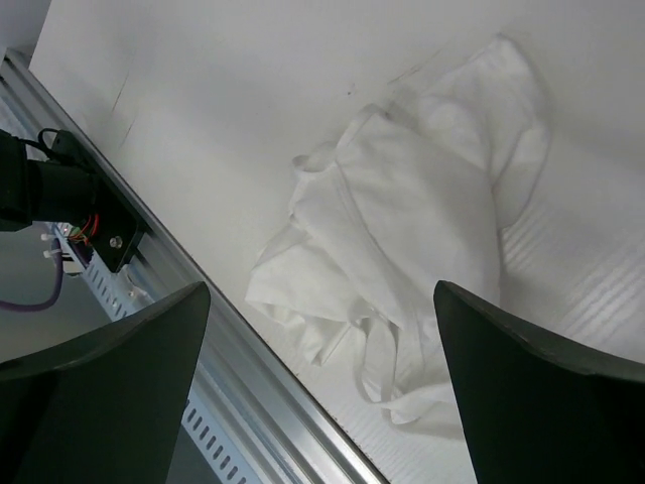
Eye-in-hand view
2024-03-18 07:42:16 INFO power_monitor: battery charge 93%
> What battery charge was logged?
The logged battery charge was 93%.
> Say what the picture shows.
A crumpled white cloth lies on a pale surface beside a metal rail, with two dark gripper fingers in the foreground.
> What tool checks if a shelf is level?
A spirit level
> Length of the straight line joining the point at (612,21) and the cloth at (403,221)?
6.2 inches.
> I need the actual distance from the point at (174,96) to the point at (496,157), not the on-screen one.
12.2 inches.
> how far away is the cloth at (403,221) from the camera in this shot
9.3 inches.
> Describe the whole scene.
A rumpled white cloth rests on a whitish, slightly marked surface. A silver metal rail runs diagonally along the left, with a black device, coloured wires and a purple cable beside it. Two dark gripper fingers reach in from the bottom corners.
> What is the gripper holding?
Nothing between its fingers
